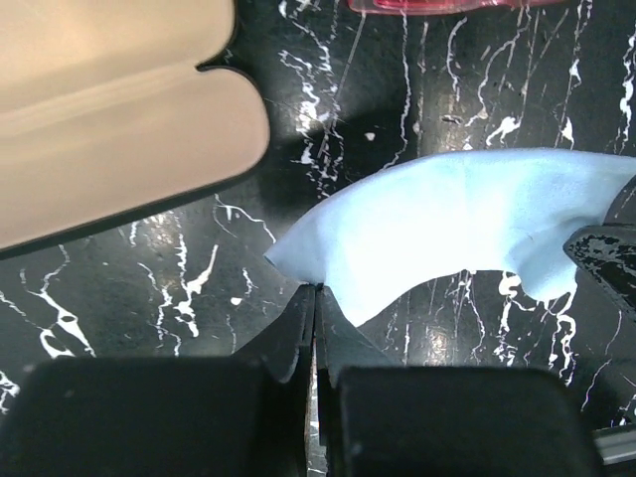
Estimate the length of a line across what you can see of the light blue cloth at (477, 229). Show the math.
Real size ≈ 12.0 cm
Endpoints: (267, 257), (606, 212)
Size in the image = √((606 - 267)² + (257 - 212)²) = 342 px
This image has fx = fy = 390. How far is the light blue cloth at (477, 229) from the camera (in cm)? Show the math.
Depth = focal length × real size / size in the image = 390 × 12.0 / 342 = 13.7 cm
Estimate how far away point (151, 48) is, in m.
0.175
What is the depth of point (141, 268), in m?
0.221
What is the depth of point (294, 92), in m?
0.197
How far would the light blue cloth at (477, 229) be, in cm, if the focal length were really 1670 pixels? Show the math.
Depth = focal length × real size / size in the image = 1670 × 12.0 / 342 = 58.6 cm
